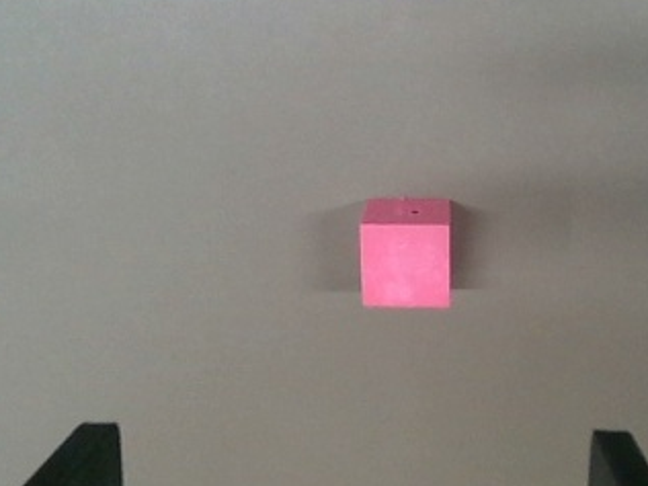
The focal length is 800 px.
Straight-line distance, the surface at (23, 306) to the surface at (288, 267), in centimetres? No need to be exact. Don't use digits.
Twenty-one centimetres.
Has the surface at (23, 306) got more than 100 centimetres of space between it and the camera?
Nope.
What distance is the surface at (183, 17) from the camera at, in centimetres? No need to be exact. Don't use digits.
Fifty-six centimetres.
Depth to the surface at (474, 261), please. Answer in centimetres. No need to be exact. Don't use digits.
Fifty-eight centimetres.
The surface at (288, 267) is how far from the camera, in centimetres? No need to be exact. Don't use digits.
Sixty-one centimetres.
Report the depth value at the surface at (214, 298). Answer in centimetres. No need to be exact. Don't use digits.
Sixty-two centimetres.
